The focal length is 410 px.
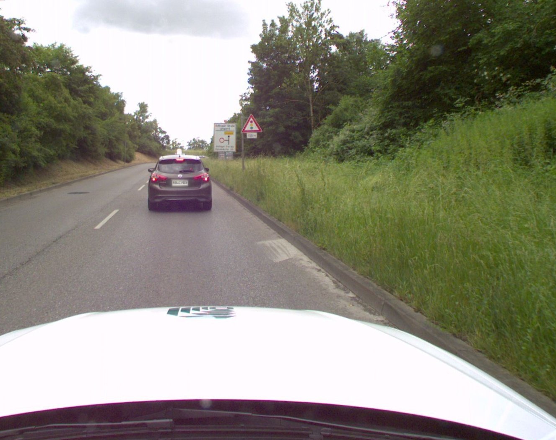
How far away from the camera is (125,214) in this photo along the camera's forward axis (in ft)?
32.4

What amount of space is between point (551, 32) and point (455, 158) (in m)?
8.64

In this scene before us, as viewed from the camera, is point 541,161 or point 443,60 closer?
point 541,161

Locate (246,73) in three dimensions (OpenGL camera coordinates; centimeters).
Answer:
(-308, 1369, -3737)

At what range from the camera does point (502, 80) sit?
54.0 feet

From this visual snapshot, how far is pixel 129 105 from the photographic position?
41.3 m

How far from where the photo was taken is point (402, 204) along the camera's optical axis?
5702 millimetres

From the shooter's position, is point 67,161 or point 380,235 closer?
point 380,235

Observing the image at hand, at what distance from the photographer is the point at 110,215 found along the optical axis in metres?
9.73

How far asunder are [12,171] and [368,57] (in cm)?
1844

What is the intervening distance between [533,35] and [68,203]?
16243 millimetres

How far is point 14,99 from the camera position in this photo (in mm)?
15736

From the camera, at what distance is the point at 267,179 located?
11528 millimetres

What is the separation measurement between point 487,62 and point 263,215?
38.7 ft

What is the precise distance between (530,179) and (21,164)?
15.8 meters

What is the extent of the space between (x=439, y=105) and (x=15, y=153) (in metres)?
18.6

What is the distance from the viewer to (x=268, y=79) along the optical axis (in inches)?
1390

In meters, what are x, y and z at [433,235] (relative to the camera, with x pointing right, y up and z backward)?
(1.43, -0.11, -4.41)

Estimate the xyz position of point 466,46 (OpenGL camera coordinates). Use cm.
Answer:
(707, 667, -1663)

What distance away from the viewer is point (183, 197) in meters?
10.4

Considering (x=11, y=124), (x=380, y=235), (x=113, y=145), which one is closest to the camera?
(x=380, y=235)

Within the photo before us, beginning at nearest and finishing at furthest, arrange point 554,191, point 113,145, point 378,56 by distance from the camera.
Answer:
point 554,191 < point 378,56 < point 113,145

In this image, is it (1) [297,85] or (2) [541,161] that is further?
(1) [297,85]
